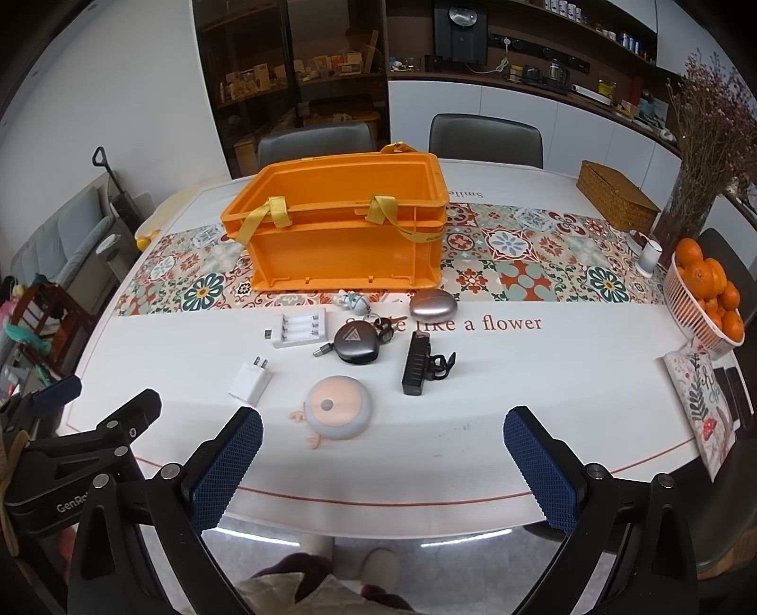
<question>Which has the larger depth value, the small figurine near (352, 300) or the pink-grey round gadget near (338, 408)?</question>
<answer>the small figurine</answer>
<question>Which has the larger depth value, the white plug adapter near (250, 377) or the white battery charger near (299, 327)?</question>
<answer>the white battery charger</answer>
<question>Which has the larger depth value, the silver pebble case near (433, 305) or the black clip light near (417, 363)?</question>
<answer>the silver pebble case</answer>
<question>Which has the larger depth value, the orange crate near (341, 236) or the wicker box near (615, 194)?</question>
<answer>the wicker box</answer>
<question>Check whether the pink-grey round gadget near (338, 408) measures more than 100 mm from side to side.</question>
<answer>no</answer>
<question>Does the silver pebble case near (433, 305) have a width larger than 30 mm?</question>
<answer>yes</answer>
